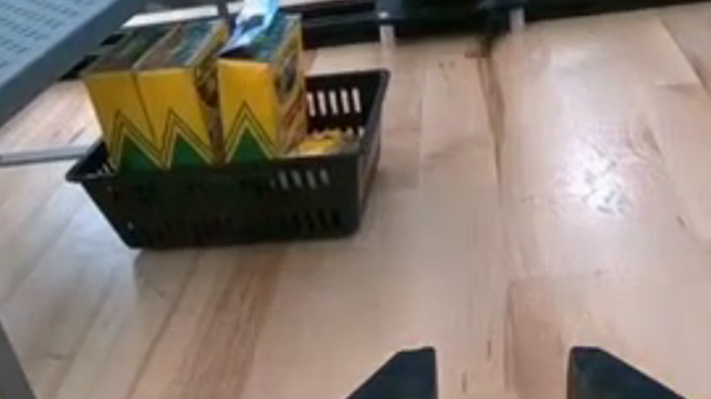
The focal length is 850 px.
**Question:** If you cut the photo in half but wanted to keep the yellow-and-green crayon box at (150, 82), which half would you throw away, left or right?
**Answer:** right

**Question:** Moving sideways, through which edge could the yellow-and-green crayon box at (150, 82) leave the frame only after the longer trip: right or left?
**Answer:** right

